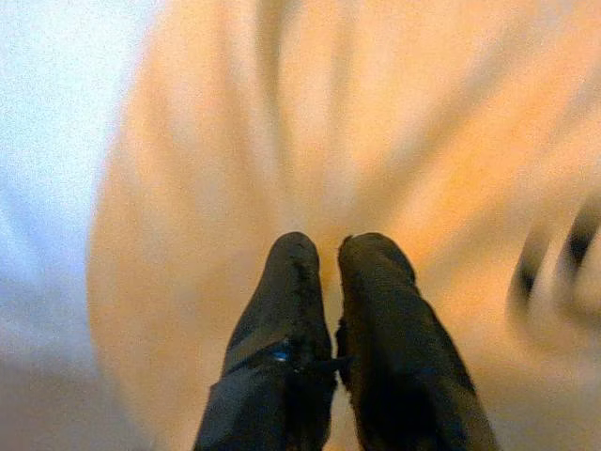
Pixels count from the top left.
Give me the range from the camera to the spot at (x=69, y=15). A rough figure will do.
That's 17 centimeters.

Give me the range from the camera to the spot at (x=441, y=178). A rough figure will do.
That's 11 centimeters.

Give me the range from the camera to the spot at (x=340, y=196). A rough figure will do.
That's 12 centimeters.

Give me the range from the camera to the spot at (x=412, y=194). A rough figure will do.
That's 11 centimeters.

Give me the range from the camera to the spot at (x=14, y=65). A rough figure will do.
That's 17 centimeters.

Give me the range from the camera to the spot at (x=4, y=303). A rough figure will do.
That's 20 centimeters.

